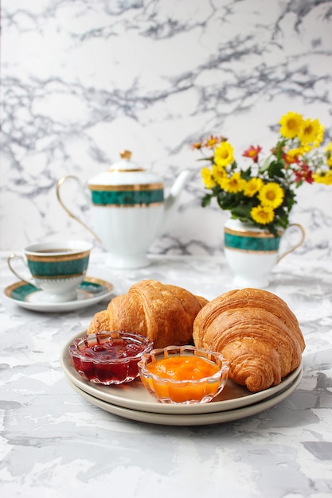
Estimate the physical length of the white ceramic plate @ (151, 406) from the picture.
approx. 20.3cm
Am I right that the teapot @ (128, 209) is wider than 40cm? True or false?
false
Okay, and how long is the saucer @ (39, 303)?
approx. 13.8cm
